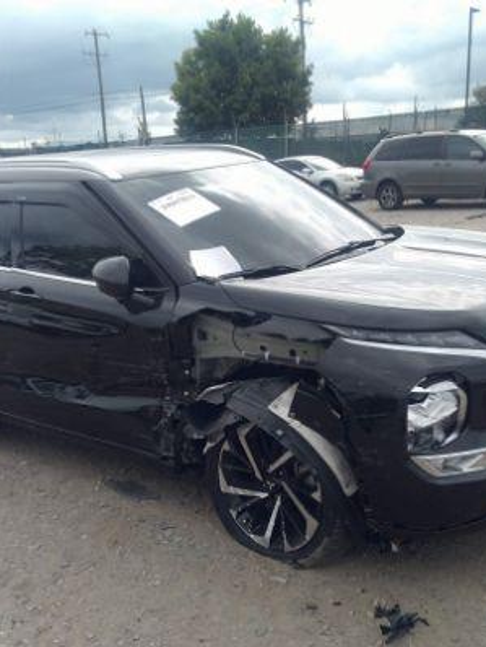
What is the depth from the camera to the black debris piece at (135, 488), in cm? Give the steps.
Edges: (106, 478), (158, 498)
Actual size parallel to the image plane ≈ 32.0 cm
Size in pixels = √((158 − 106)² + (498 − 478)²) = 56 px
Focal length ≈ 770 px
Depth = focal length × actual size / size in pixels = 770 × 32.0 / 56 = 440.0 cm
